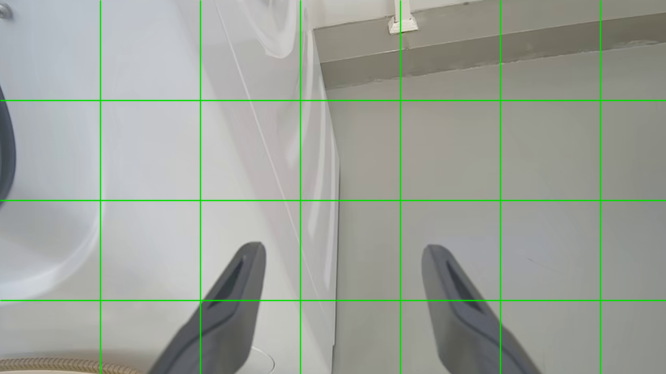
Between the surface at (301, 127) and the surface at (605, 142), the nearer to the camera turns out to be the surface at (301, 127).
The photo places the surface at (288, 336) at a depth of 0.366 m.
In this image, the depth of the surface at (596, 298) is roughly 0.467 m.
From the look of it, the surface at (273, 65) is 0.325 m from the camera.
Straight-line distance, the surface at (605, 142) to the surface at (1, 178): 0.817 m.
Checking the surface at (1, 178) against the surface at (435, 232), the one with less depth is the surface at (1, 178).
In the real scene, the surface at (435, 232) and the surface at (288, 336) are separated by 0.309 m, point to point.
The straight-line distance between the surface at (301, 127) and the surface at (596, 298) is 0.403 m.
